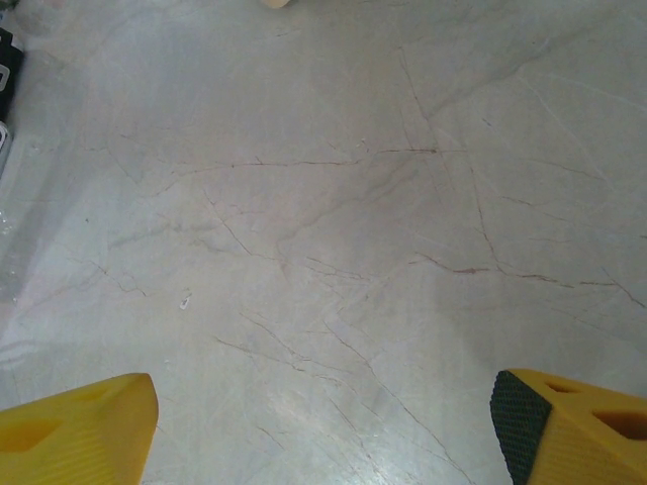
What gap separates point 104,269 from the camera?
28.2 centimetres

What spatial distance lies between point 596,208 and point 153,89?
0.952ft

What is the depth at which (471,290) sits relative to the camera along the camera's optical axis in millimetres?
151

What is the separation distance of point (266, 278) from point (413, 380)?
88 millimetres

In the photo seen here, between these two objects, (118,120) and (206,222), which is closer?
(206,222)

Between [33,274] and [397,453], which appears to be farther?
[33,274]

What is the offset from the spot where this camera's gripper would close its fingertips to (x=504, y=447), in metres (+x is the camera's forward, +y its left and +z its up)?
(-0.004, -0.041, -0.011)

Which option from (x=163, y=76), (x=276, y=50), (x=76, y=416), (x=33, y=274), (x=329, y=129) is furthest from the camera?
(x=33, y=274)

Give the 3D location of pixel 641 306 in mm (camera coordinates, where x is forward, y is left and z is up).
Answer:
(124, -101, -20)

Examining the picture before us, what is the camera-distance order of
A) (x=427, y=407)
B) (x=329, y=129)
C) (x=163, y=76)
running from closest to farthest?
(x=427, y=407)
(x=329, y=129)
(x=163, y=76)

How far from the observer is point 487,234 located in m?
0.152

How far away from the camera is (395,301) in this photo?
0.543ft

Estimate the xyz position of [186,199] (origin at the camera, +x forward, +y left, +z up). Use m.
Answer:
(0.249, 0.083, 0.028)

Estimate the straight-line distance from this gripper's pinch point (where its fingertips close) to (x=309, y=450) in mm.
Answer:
97

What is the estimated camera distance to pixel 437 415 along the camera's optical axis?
0.488 ft

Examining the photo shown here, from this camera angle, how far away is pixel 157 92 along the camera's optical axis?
29.1 centimetres

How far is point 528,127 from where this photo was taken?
0.497ft

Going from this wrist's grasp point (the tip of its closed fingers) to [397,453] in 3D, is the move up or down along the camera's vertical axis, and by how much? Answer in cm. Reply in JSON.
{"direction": "down", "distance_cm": 4.6}

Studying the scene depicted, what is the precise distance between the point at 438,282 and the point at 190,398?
5.82 inches

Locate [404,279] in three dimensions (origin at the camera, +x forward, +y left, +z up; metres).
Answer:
(0.166, -0.036, -0.015)

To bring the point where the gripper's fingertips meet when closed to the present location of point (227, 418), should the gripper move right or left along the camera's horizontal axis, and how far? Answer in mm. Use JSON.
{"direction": "left", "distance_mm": 47}

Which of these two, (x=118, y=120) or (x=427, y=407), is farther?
(x=118, y=120)

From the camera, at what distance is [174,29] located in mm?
295

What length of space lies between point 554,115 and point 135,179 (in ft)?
0.845

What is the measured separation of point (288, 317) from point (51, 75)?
1.273 feet

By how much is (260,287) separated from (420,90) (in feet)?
0.400

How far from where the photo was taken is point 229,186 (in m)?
0.231
